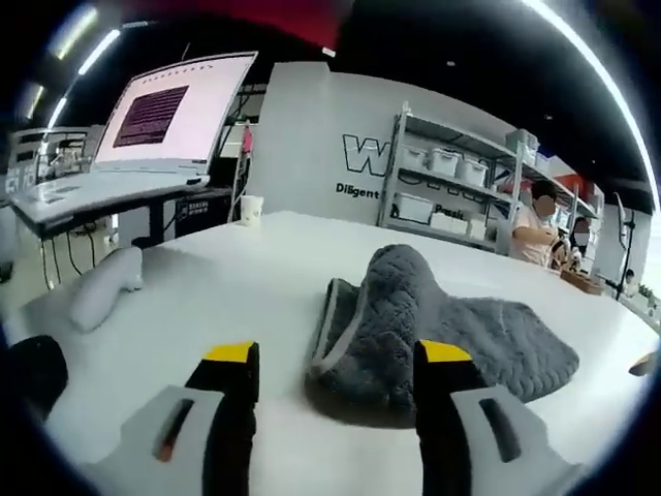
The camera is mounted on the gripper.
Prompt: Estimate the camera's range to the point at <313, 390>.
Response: 0.146 meters

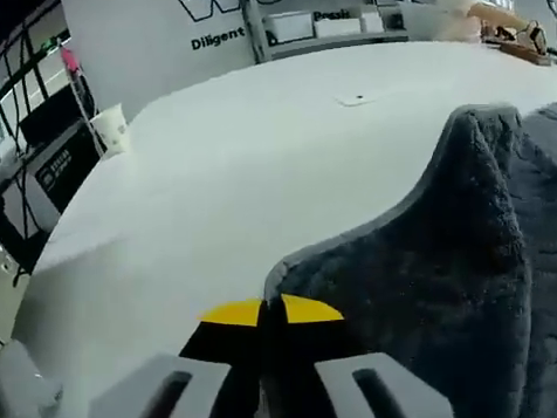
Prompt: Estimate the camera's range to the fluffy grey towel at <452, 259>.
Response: 0.105 meters

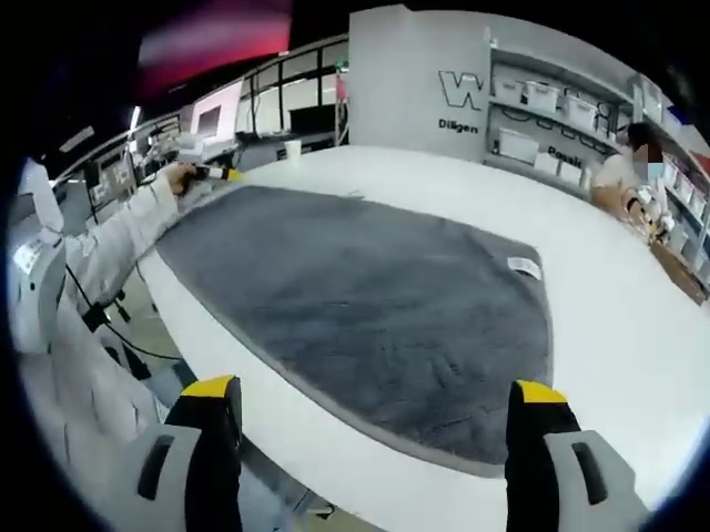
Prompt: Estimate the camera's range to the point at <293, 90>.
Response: 3.479 meters

